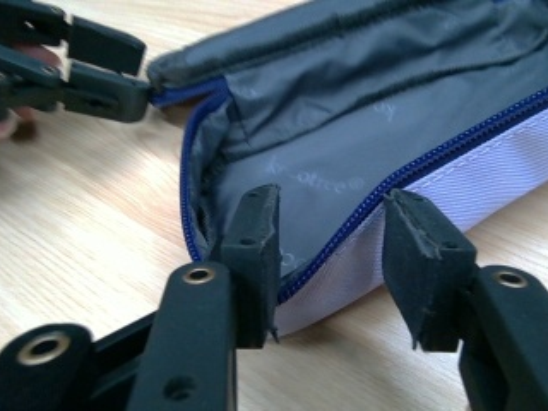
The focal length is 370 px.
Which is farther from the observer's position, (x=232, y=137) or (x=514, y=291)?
(x=232, y=137)

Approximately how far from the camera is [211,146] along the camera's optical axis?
189 mm

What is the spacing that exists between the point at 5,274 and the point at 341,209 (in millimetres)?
150

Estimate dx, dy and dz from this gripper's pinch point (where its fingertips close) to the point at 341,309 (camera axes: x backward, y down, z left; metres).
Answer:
(-0.022, 0.031, -0.007)

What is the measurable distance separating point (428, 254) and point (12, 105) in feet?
0.576

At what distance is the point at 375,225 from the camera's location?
9.8 centimetres

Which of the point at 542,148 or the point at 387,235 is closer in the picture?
the point at 387,235

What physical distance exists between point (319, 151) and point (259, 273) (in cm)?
11.4

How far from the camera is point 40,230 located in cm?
18.6

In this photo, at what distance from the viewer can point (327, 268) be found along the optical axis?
0.330 ft

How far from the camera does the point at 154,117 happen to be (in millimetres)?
226

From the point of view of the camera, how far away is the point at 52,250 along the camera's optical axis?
177mm

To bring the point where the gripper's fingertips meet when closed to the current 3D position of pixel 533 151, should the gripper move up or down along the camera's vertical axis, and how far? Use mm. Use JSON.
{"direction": "up", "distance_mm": 25}

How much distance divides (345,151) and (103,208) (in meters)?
0.120

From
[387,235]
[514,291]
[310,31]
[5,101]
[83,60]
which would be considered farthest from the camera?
[83,60]

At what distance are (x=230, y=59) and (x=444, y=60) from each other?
113 millimetres

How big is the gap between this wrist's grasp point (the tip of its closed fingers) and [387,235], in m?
0.022

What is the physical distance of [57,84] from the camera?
174 mm

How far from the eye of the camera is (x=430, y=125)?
6.70 inches

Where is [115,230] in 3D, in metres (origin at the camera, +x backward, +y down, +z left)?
(-0.177, 0.011, 0.073)

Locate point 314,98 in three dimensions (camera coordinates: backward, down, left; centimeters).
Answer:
(-19.1, -5.5, -2.1)

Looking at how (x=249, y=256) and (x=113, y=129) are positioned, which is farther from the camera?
(x=113, y=129)

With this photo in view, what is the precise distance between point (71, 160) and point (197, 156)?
0.083m

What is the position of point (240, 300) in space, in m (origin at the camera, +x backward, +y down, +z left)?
(-0.076, 0.019, 0.007)

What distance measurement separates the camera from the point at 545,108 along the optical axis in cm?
9.8

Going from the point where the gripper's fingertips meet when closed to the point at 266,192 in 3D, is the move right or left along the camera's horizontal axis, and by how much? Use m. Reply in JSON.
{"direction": "left", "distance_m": 0.019}

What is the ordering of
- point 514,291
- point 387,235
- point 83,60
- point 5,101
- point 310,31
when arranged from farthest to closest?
point 83,60
point 310,31
point 5,101
point 387,235
point 514,291
